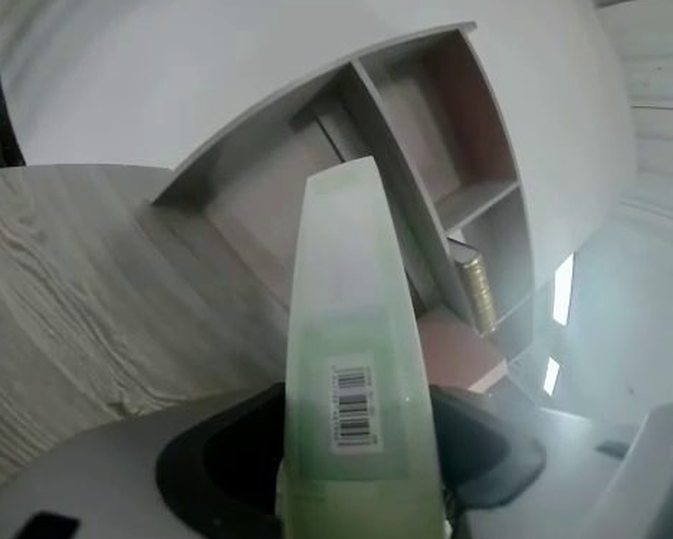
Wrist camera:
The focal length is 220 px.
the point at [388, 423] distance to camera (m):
0.081
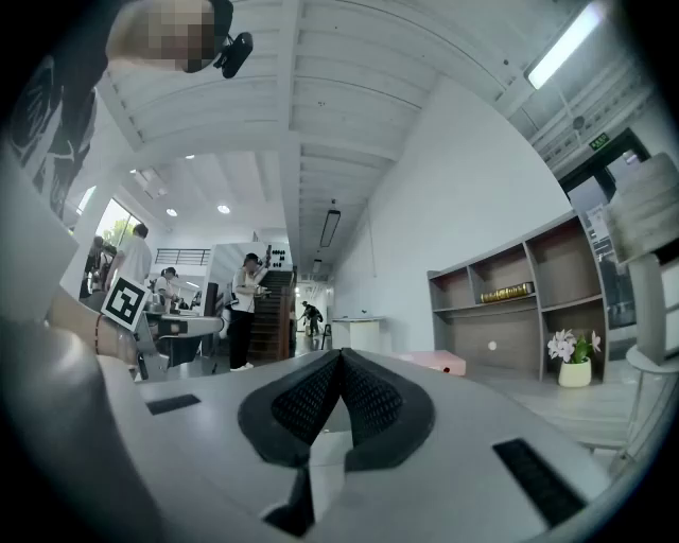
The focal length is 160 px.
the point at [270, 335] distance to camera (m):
2.775
